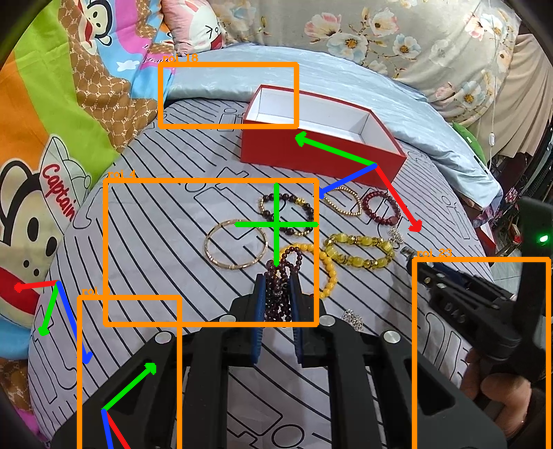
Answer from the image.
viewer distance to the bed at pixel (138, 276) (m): 0.164
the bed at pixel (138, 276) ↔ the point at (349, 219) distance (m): 0.239
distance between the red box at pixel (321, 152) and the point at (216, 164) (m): 0.141
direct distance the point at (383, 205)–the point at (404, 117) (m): 0.454
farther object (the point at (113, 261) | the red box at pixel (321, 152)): red box at pixel (321, 152)
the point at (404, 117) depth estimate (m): 0.513
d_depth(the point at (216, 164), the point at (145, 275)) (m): 0.104
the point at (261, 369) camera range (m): 0.139
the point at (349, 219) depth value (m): 0.248
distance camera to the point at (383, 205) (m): 0.278
